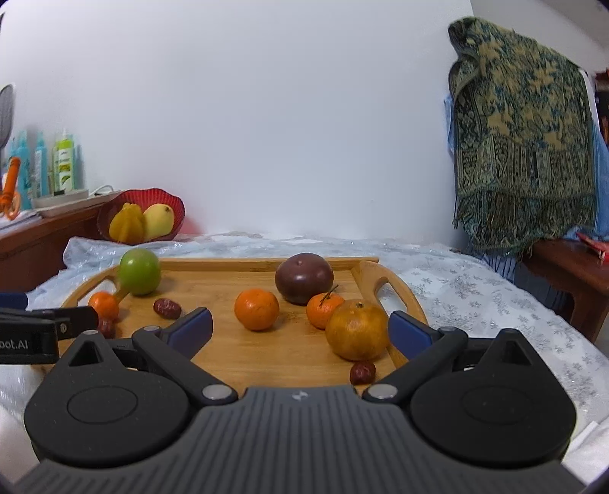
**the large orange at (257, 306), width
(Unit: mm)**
Close to 42 millimetres.

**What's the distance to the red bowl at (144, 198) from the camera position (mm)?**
638 millimetres.

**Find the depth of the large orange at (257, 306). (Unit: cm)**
It's 24.6 centimetres away.

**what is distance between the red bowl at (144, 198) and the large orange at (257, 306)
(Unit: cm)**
Best guess: 55.9 centimetres.

